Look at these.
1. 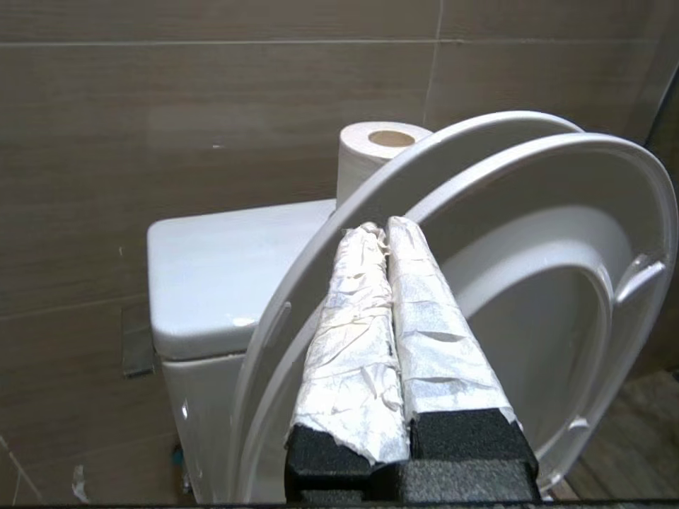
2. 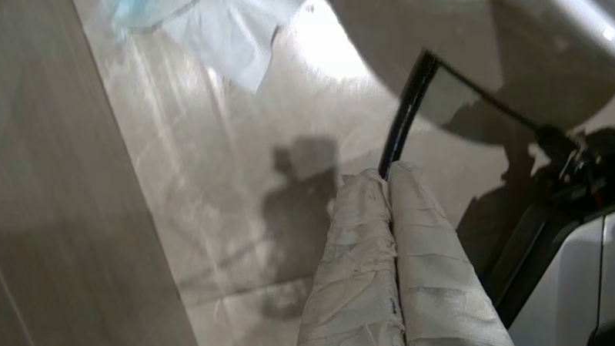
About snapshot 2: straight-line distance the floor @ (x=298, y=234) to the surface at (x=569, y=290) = 35.6 cm
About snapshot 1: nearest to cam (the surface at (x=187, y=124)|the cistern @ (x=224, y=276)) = the cistern @ (x=224, y=276)
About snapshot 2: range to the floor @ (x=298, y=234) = 67.0 cm
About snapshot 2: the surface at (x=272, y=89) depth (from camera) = 64.8 cm
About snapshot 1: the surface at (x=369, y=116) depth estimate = 56.5 cm
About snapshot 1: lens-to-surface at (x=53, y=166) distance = 47.1 cm
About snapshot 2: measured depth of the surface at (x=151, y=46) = 65.5 cm
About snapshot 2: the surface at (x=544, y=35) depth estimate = 60.1 cm
